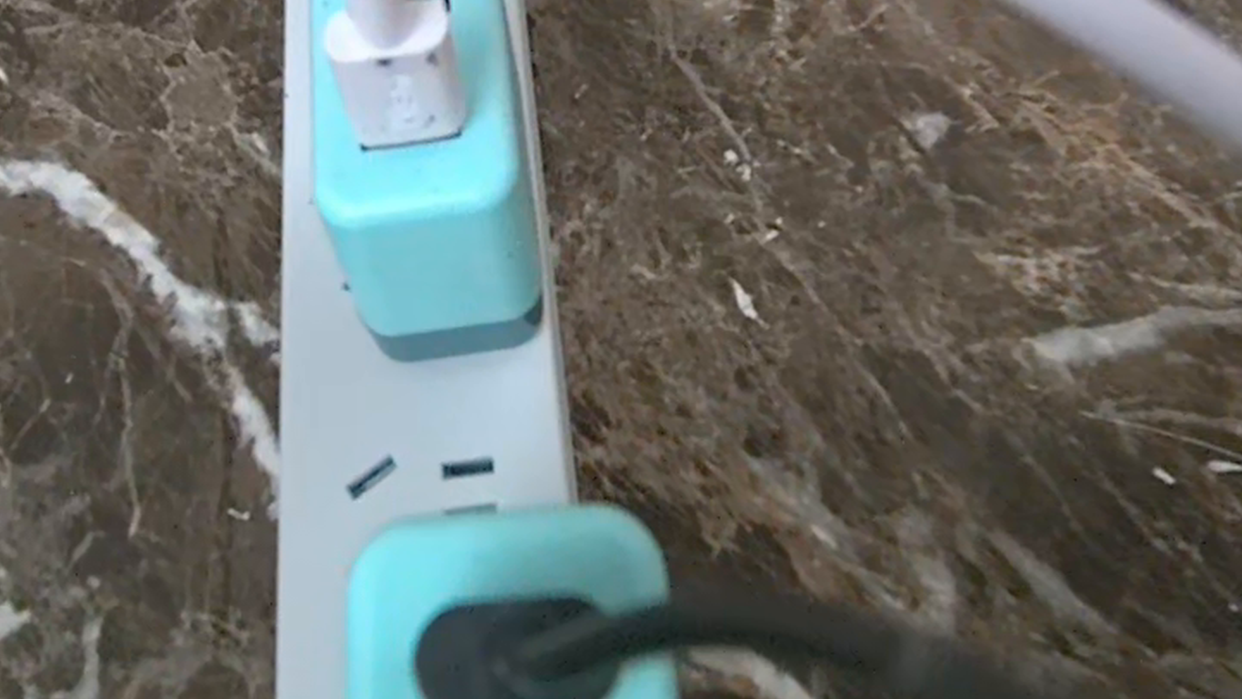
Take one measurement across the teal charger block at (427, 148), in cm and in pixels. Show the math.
Real size ≈ 2.6 cm
Edge pixels: (314, 160), (527, 138)
Size in pixels = √((527 - 314)² + (160 - 138)²) = 214 px
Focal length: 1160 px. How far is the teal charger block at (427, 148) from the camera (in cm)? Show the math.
Depth = focal length × real size / size in pixels = 1160 × 2.6 / 214 = 14.1 cm
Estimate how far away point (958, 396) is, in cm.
19.9
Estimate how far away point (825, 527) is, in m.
0.191
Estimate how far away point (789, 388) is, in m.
0.203
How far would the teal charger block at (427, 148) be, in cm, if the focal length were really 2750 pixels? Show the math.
Depth = focal length × real size / size in pixels = 2750 × 2.6 / 214 = 33.4 cm
